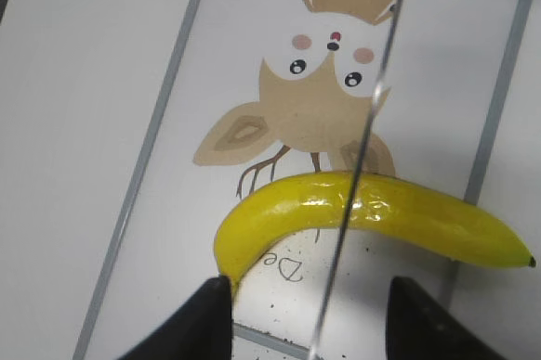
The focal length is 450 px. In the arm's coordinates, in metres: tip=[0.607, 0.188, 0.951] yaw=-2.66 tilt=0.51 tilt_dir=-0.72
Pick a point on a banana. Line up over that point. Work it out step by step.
Banana: pixel (395, 208)
Where the gripper would land: (358, 273)
Offset right in the image ≈ 0.023 m
Offset up in the image ≈ 0.039 m
Image right, in the arm's axes = (cos(yaw), sin(yaw)) = (cos(-2.66), sin(-2.66)) = (-0.886, -0.463)
Image up, in the arm's axes = (-sin(yaw), cos(yaw)) = (0.463, -0.886)
Move = offset right × image right + offset up × image up = 0.023 × (-0.886, -0.463) + 0.039 × (0.463, -0.886) = (-0.002, -0.045) m
Target = tip + move = (0.607, 0.188) + (-0.002, -0.045) = (0.605, 0.143) m
Length of the move = √((-0.002)² + (-0.045)²) = 0.045 m
Lined up to begin with (within 0.02 m)? 0.045 ≥ 0.02, so no
